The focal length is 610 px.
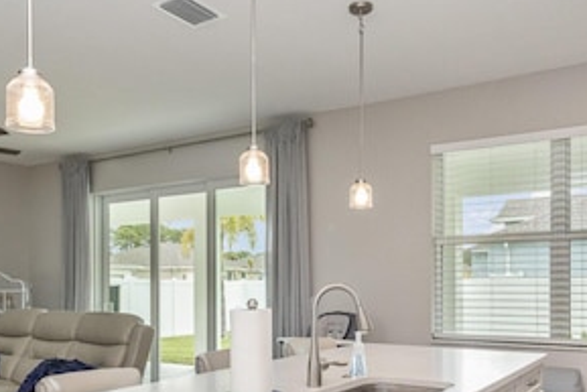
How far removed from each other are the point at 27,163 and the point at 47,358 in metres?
3.39

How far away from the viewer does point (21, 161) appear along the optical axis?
296 inches

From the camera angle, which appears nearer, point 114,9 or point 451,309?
point 114,9

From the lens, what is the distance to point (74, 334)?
16.2 ft

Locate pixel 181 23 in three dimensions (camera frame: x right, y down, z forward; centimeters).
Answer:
(-64, -96, 368)

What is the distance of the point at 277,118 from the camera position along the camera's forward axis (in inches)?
222

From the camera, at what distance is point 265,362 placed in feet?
6.10

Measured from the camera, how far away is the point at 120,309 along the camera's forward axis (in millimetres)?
6779

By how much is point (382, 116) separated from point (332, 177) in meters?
0.64

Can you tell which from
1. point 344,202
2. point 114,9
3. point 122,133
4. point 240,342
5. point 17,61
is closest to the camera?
point 240,342

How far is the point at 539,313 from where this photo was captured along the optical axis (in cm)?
432

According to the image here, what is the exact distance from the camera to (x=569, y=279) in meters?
4.24

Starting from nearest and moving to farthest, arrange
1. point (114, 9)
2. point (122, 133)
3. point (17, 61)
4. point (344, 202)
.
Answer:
point (114, 9) → point (17, 61) → point (344, 202) → point (122, 133)

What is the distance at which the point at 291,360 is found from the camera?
295 centimetres

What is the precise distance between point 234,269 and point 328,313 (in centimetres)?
139

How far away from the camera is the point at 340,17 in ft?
11.9

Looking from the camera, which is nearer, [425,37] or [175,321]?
[425,37]

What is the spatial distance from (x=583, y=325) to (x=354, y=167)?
2143 millimetres

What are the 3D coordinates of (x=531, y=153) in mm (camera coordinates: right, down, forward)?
(1692, -278, 4506)

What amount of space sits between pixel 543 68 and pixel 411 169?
3.76 feet

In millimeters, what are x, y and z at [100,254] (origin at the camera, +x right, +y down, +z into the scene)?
(-2239, 702, 7020)

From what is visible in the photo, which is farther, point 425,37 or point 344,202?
point 344,202

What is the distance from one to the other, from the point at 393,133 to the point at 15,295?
4.92 meters
